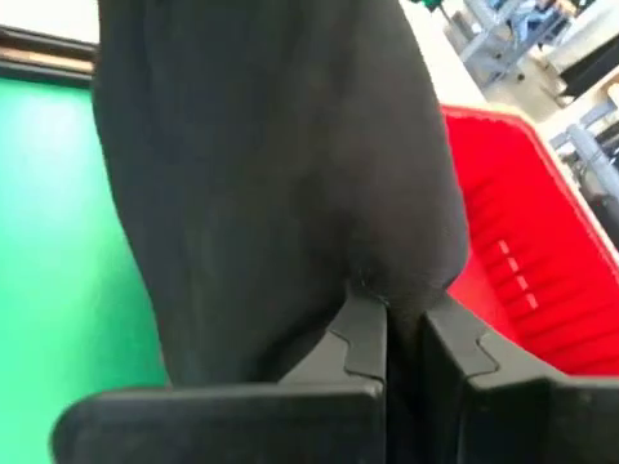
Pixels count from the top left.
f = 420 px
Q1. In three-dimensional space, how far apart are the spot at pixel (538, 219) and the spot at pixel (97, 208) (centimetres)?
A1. 60.6

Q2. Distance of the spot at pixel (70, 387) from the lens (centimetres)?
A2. 40.8

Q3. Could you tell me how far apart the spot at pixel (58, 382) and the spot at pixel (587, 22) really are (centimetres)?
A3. 422.0

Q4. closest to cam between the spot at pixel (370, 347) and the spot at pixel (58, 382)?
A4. spot at pixel (370, 347)

